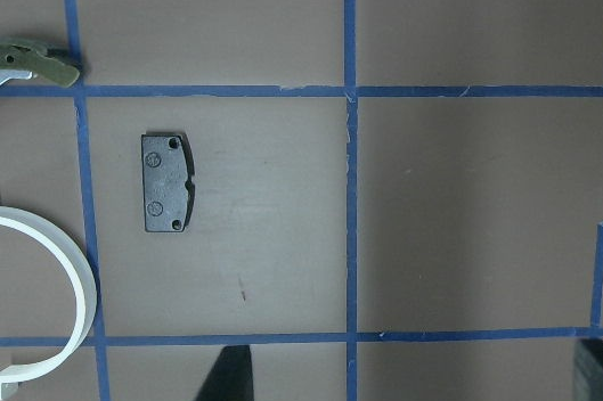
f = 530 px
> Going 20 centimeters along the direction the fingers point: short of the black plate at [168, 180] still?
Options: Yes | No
Yes
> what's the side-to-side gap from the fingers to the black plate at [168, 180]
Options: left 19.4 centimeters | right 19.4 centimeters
left 19.4 centimeters
